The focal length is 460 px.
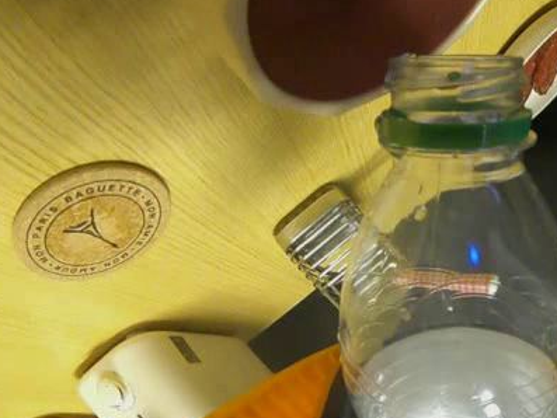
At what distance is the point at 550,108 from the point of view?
634 millimetres

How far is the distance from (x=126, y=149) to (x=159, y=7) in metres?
0.10

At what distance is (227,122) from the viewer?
1.009ft

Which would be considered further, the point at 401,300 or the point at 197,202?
the point at 197,202

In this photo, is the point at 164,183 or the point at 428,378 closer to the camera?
the point at 428,378

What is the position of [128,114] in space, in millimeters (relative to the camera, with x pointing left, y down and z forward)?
(90, -56, 252)

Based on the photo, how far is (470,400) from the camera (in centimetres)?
9.3

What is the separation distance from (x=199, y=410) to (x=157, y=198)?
0.609 feet

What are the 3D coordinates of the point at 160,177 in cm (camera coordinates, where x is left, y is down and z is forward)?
(8.2, -2.2, 30.9)

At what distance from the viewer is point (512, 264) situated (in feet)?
0.29

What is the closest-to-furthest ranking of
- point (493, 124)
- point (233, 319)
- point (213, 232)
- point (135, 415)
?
point (493, 124) < point (135, 415) < point (213, 232) < point (233, 319)

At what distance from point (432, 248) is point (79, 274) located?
30.0cm

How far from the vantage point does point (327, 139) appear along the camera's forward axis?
39.4 cm

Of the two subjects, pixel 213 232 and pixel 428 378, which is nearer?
pixel 428 378

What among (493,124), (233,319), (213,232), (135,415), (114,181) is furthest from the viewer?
(233,319)

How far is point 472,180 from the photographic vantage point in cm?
8.8

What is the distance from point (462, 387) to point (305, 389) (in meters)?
0.04

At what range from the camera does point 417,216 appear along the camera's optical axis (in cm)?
9.5

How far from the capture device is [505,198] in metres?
0.09

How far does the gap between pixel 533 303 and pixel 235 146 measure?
27.0cm

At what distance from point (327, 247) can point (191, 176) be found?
0.14m

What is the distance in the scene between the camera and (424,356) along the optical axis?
97mm

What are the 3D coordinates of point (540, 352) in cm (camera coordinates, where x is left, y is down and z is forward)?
(-5.6, 4.0, 8.8)
